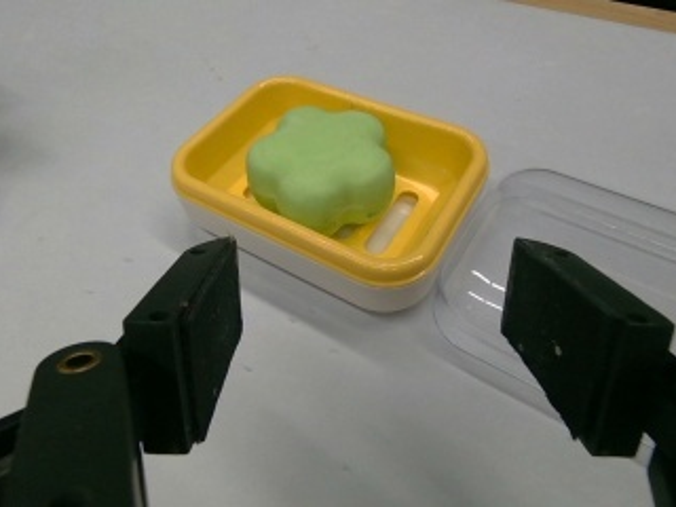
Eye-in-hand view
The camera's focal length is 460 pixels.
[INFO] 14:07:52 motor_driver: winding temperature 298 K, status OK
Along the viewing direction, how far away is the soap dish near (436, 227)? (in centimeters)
17.9
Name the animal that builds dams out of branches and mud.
The beaver builds dams out of branches and mud.
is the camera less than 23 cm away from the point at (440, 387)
yes
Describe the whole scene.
A yellow and white dish holding a green, flower-shaped object sits on a pale surface. A clear container lies to its right, partly out of view. Two dark gripper fingers reach in from the lower left and right.
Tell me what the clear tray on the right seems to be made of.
Transparent plastic
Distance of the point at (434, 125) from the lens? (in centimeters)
21.4
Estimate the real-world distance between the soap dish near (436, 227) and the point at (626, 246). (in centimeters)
9.9
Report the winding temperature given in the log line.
The winding temperature is 298 K.
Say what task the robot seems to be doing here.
Probably picking up or placing the green soap-like object
